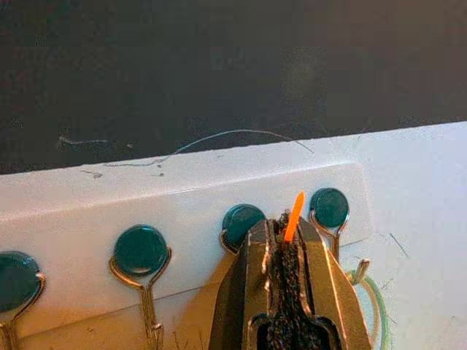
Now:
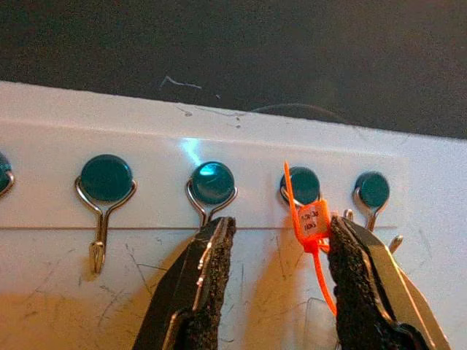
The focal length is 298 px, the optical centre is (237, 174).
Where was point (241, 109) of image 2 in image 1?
[161, 154]
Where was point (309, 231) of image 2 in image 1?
moved
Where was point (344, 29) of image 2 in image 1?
[266, 33]
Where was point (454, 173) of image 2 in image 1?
[417, 165]
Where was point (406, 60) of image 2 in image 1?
[343, 52]
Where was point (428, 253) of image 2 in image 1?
[404, 258]
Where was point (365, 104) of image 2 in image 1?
[305, 113]
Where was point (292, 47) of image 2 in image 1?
[208, 66]
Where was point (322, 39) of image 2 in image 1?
[243, 50]
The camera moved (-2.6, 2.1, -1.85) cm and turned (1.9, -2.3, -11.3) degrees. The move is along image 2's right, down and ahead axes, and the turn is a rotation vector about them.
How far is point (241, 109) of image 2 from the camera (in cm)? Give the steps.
Same point in image 1: (161, 154)
Lens distortion: small
Without the rotation = (161, 154) rotated by (-1.9, 2.3, 11.3) degrees = (178, 151)
Disparity in x = 178 - 241 = -63 px
Pixels from centre = 178 - 237 = -59 px
Depth = (focal length * move right - pixels from centre * move ahead) / disparity = (298 * (-2.6) - (-59) * (-1.85)) / (-63) = (-774.8 - 109.15) / (-63) = -883.95 / (-63) = 14.0 cm
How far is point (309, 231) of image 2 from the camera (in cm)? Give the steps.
Same point in image 1: it moved, so can't triangulate
Depth: about 11.5 cm
